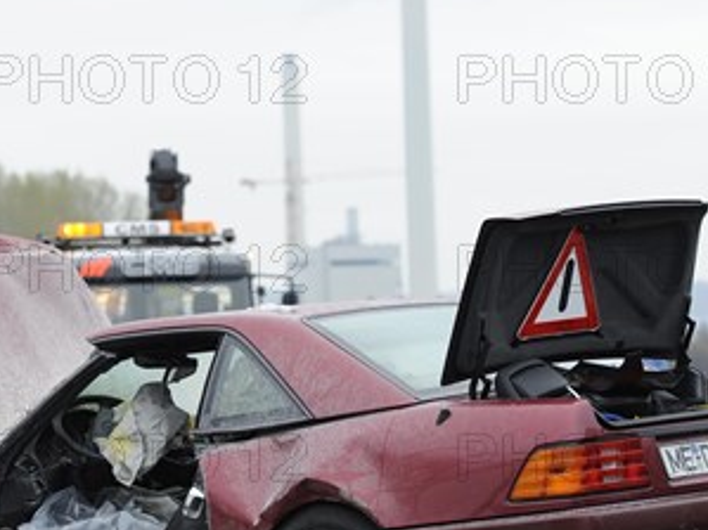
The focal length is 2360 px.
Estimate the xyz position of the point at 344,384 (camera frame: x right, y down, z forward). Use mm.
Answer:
(-32, 410, 8097)

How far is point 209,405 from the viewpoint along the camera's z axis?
28.0 ft

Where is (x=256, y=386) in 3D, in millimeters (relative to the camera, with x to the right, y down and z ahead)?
(-345, 434, 8399)

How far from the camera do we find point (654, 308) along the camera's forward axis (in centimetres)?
839

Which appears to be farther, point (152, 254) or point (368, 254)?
point (368, 254)

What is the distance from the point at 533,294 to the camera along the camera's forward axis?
797 cm

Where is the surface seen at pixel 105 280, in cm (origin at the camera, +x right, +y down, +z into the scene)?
(-199, 12, 1887)

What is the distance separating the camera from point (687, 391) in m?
8.53

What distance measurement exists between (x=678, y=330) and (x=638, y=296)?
0.70ft

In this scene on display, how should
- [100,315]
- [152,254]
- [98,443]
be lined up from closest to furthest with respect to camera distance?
[98,443], [100,315], [152,254]

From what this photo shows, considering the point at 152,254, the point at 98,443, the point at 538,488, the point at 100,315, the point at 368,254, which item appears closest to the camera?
the point at 538,488

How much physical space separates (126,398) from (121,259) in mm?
9283

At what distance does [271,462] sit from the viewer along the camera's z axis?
811cm

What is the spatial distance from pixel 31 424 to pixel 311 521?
1615mm

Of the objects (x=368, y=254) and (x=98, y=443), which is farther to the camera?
(x=368, y=254)

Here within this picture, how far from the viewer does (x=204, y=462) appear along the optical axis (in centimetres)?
836

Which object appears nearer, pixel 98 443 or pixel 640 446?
pixel 640 446

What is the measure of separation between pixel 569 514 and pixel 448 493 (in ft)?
1.34

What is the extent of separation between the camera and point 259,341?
27.7ft

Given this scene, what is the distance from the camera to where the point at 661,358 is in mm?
8487

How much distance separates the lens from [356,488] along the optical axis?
7808mm

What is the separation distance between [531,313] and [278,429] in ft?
3.21

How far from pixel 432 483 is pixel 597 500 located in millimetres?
538
